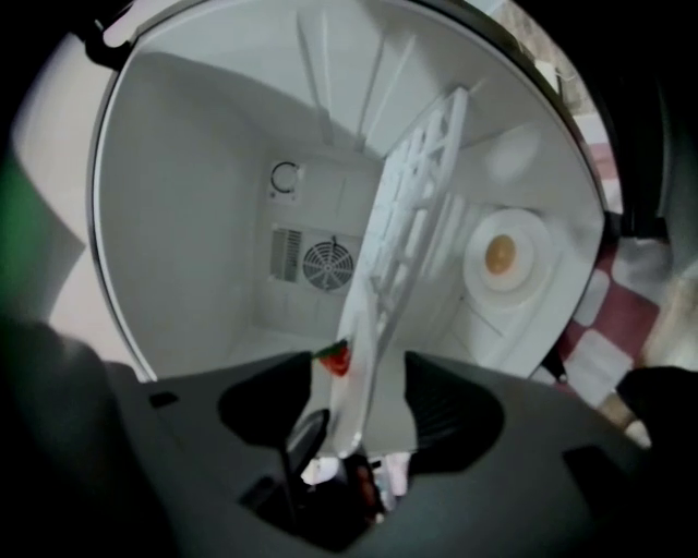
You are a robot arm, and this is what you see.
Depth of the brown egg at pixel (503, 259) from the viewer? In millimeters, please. 177 millimetres
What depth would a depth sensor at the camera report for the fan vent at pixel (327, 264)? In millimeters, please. 253 millimetres
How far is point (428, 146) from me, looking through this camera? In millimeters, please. 81 millimetres
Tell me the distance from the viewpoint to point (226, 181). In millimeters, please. 138 millimetres
